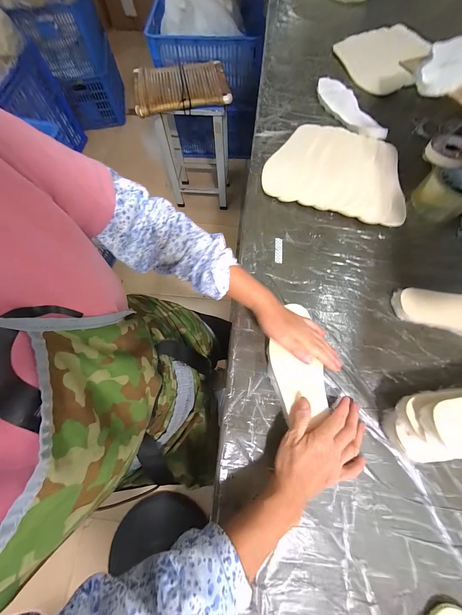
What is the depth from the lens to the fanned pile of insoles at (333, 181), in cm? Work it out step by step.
Edge pixels: (262, 171), (406, 209)
Physical span across the line of sight ≈ 33.6 cm
Apparent span = √((406 - 262)² + (209 - 171)²) = 149 px
Focal length ≈ 230 px
Distance from the camera = focal length × physical span / apparent span = 230 × 33.6 / 149 = 51.9 cm
